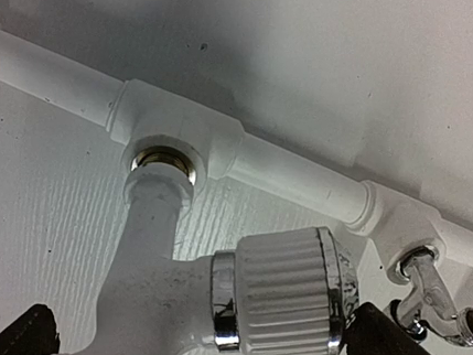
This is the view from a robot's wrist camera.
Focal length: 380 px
**Question:** Is it false that the chrome faucet is closer to the camera than the ribbed knob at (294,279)?
**Answer:** yes

**Question:** For someone behind the camera facing the same way, is the chrome faucet on their right-hand side?
**Answer:** yes

**Question:** If a person looks straight into the lens, is the ribbed knob on their left side relative to the chrome faucet?
**Answer:** no

